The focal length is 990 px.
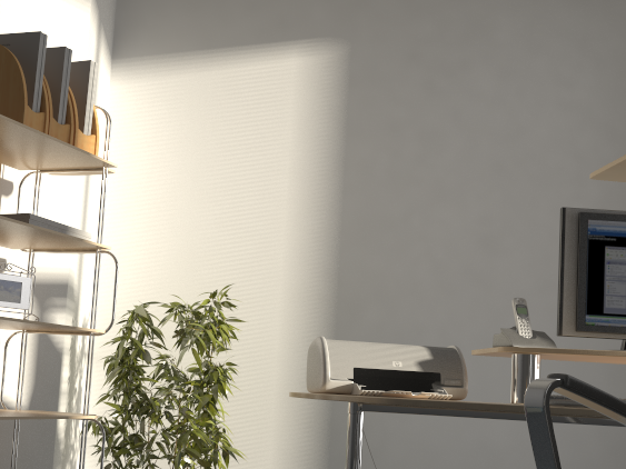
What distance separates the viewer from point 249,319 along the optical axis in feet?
14.1

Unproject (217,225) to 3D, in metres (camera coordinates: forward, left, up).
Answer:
(4.34, 0.42, 0.04)

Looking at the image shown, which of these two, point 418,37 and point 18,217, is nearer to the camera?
point 18,217

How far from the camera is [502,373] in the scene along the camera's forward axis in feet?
14.4

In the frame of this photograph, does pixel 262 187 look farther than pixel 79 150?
Yes

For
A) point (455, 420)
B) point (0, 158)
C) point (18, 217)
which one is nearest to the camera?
point (18, 217)

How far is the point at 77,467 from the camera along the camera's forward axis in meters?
4.05

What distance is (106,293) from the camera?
4.24 metres

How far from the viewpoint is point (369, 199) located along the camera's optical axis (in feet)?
14.6

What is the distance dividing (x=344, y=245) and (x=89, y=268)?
111 centimetres

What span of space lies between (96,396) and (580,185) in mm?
2381

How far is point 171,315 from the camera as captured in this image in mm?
3941

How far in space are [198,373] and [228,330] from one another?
27 centimetres

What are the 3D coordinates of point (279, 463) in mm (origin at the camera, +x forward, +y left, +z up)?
(4219, 144, -992)

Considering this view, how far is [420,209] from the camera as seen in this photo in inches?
176

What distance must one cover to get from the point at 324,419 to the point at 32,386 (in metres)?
1.44

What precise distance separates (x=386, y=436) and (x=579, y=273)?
1716 millimetres

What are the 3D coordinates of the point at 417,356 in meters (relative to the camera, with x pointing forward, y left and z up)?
(2.78, -0.30, -0.35)

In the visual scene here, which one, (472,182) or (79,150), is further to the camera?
(472,182)

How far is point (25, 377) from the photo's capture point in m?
3.21

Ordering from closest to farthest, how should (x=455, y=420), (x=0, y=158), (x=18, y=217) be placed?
(x=18, y=217) < (x=0, y=158) < (x=455, y=420)

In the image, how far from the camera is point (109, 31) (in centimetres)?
425

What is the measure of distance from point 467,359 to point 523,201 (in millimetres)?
772
